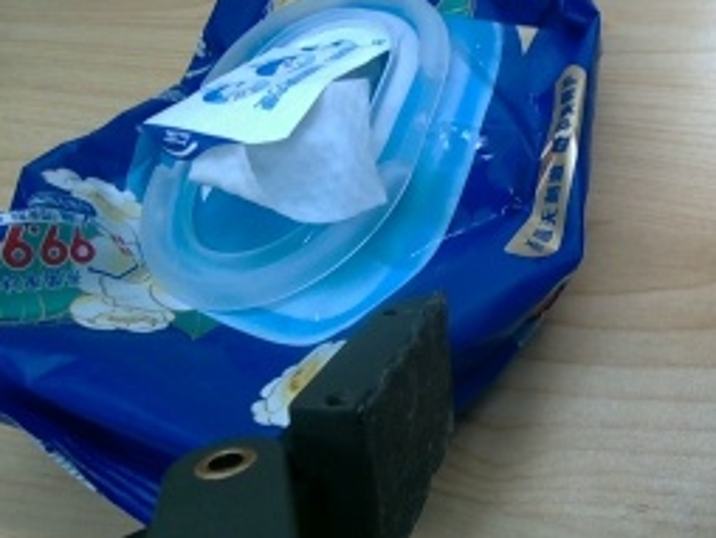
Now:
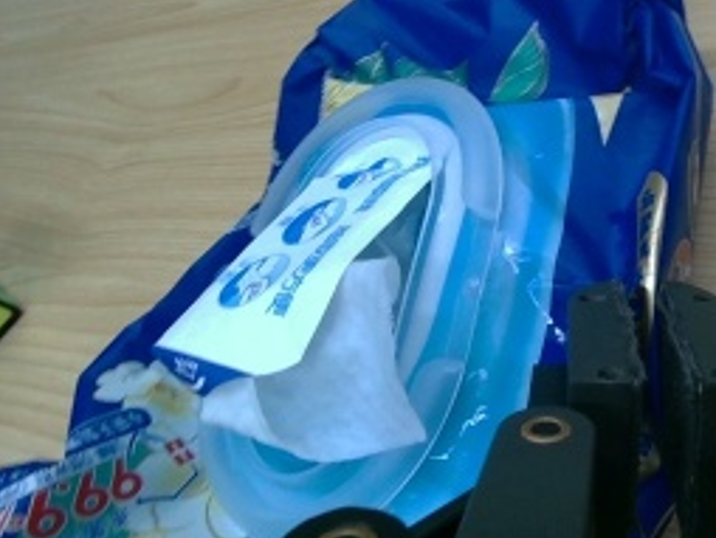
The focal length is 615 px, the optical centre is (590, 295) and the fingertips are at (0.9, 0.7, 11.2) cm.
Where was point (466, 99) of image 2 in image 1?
[419, 2]
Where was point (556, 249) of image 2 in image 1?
[486, 108]
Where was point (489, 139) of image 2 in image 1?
[439, 26]
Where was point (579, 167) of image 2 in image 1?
[505, 63]
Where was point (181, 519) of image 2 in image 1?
[127, 293]
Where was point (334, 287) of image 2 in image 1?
[316, 94]
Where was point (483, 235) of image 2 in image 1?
[431, 89]
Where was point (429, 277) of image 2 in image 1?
[383, 115]
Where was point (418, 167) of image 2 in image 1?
[374, 45]
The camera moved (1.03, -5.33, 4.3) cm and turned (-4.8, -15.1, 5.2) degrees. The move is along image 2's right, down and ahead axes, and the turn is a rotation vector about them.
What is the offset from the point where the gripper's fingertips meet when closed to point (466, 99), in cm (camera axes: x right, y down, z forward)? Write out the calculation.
Match in image 1: (419, 2)
Lens distortion: small
Corrected for the turn = (419, 2) rotated by (4.8, 15.1, -5.2) degrees = (554, -40)
Shift in y = -40 - 99 = -139 px
Pixels from centre = -40 - 295 = -335 px
Depth = (focal length * move down - pixels from centre * move ahead) / shift = (615 * (-5.33) - (-335) * 4.3) / (-139) = (-3277.95 - (-1440.5)) / (-139) = -1837.45 / (-139) = 13.2 cm
Right of the camera = (x - centre x) * depth / focal length = (466 - 590) * 13.2 / 615 = -2.7 cm
Down from the camera = (y - centre y) * depth / focal length = (99 - 295) * 13.2 / 615 = -4.2 cm
From the fingertips = (right, down, depth) - fingertips = (-2.7, -4.2, 13.2) - (0.9, 0.7, 11.2) = (-3.6, -4.9, 2.0) cm
Would closing now pinch that exact spot? no
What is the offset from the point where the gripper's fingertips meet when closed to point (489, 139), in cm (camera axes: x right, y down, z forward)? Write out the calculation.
Match in image 1: (439, 26)
Lens distortion: small
Corrected for the turn = (439, 26) rotated by (4.8, 15.1, -5.2) degrees = (575, -20)
Shift in y = -20 - 139 = -159 px
Pixels from centre = -20 - 295 = -315 px
Depth = (focal length * move down - pixels from centre * move ahead) / shift = (615 * (-5.33) - (-315) * 4.3) / (-159) = (-3277.95 - (-1354.5)) / (-159) = -1923.45 / (-159) = 12.1 cm
Right of the camera = (x - centre x) * depth / focal length = (489 - 590) * 12.1 / 615 = -2.0 cm
Down from the camera = (y - centre y) * depth / focal length = (139 - 295) * 12.1 / 615 = -3.1 cm
From the fingertips = (right, down, depth) - fingertips = (-2.0, -3.1, 12.1) - (0.9, 0.7, 11.2) = (-2.9, -3.8, 0.9) cm
Would closing now pinch that exact spot? no
